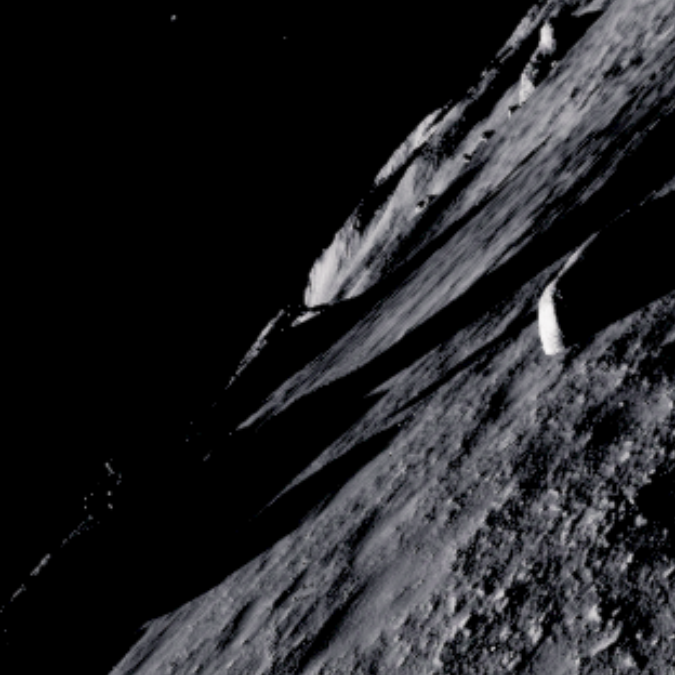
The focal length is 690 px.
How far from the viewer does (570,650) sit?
344cm

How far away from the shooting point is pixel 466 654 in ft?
13.3

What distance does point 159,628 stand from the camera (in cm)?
1126

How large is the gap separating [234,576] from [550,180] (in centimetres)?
2033

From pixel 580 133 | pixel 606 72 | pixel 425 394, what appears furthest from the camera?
pixel 606 72

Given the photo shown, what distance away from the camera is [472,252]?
25983mm

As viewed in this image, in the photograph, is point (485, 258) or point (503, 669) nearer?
point (503, 669)

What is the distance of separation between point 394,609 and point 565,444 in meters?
1.89

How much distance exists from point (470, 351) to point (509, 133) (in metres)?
80.5

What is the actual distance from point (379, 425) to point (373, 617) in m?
6.50

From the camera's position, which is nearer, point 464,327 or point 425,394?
point 425,394

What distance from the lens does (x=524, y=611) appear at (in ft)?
13.2

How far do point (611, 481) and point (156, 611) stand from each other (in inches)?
417

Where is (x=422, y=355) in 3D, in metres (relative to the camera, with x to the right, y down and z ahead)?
(1.68, 0.50, 14.71)

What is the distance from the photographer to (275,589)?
322 inches

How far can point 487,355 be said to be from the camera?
10381 mm

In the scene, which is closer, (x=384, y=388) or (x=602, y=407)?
(x=602, y=407)

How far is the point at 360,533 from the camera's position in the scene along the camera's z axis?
7.62 meters

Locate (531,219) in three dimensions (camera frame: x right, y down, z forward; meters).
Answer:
(5.23, -3.03, 21.02)

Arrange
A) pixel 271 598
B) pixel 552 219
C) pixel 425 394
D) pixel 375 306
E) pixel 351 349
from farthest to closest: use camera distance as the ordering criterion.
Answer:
pixel 375 306 > pixel 351 349 > pixel 552 219 > pixel 425 394 > pixel 271 598

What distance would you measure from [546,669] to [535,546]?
4.07 ft

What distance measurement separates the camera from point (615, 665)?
314 cm

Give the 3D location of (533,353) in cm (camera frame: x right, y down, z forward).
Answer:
(228, 28, 870)
